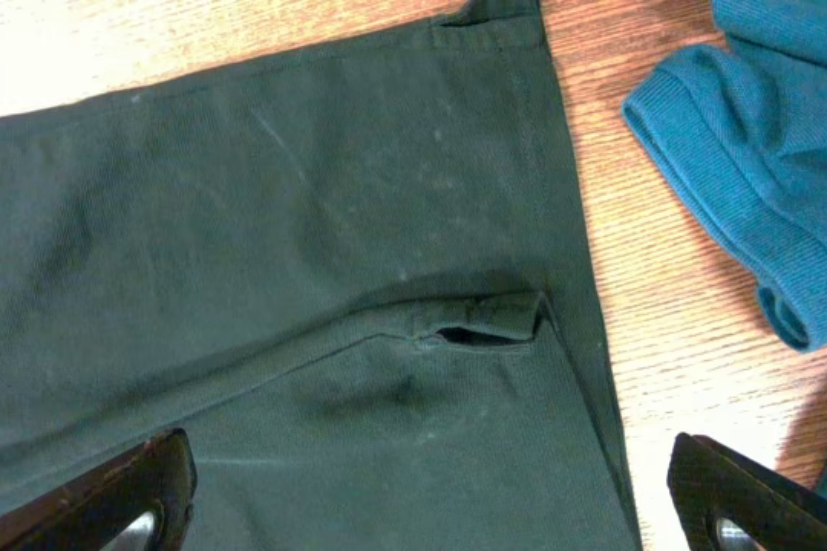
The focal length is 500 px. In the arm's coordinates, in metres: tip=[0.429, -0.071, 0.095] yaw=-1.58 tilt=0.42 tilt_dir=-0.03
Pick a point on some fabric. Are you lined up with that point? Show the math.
Fabric: pixel (274, 259)
Spot straight below the gripper: (441, 357)
Error right in the image ≈ -0.067 m
Error up in the image ≈ 0.038 m
Image right, in the arm's axes = (cos(yaw), sin(yaw)) = (cos(-1.58), sin(-1.58)) = (-0.009, -1.000)
Image up, in the arm's axes = (-sin(yaw), cos(yaw)) = (1.000, -0.009)
Move = error right * image right + error up * image up = -0.067 * (-0.009, -1.000) + 0.038 * (1.000, -0.009) = (0.039, 0.067) m
Goal = tip + move = (0.429, -0.071) + (0.039, 0.067) = (0.468, -0.004) m
Distance to move = sqrt(0.039^2 + 0.067^2) = 0.078 m
Lined up (within 0.02 m)? 0.078 >= 0.02, so no
